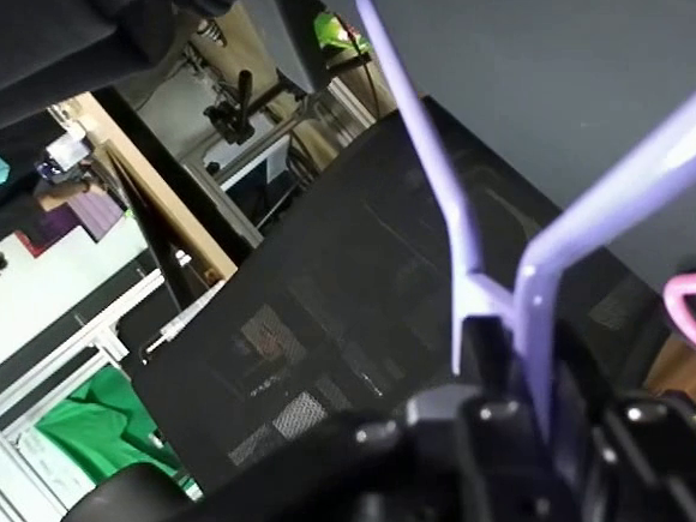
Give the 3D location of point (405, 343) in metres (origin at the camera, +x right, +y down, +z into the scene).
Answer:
(0.055, 0.080, 0.848)

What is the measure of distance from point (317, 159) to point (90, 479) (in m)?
1.795

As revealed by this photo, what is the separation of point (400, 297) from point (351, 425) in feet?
2.460

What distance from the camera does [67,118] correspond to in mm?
1841

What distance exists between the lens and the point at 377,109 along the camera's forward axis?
281.5cm

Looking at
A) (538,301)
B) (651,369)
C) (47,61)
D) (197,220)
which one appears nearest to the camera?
(538,301)

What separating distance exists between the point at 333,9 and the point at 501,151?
132 mm

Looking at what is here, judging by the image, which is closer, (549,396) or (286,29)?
(549,396)

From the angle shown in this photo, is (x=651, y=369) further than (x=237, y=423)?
No

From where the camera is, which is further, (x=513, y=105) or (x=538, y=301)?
(x=513, y=105)

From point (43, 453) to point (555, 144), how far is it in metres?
4.084

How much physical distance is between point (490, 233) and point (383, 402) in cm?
19.5

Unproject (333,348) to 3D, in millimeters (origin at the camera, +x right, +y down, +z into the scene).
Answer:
(-15, 88, 879)

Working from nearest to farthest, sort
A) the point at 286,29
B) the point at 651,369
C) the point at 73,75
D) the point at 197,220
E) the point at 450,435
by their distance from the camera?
the point at 450,435 < the point at 73,75 < the point at 651,369 < the point at 286,29 < the point at 197,220

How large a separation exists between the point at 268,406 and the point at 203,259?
2.441ft

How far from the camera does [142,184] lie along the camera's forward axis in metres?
1.573

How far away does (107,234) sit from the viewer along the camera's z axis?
4139 millimetres

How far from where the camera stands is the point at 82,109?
5.311 ft

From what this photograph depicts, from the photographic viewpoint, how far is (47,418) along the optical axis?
4078mm

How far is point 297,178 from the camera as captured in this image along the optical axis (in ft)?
12.996

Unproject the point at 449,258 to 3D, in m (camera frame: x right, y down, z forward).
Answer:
(0.099, -0.002, 0.862)

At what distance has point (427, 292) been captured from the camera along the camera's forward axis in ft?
2.811

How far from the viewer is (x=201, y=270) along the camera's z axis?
165.5 centimetres
